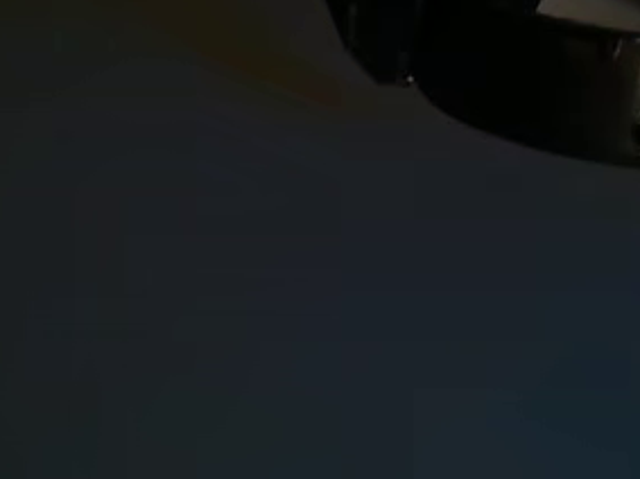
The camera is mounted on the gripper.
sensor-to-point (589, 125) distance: 8.5 cm
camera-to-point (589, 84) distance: 8.3 cm
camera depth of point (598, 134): 8.6 cm
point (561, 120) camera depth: 8.6 cm
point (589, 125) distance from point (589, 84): 0.4 cm
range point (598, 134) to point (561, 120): 0.4 cm
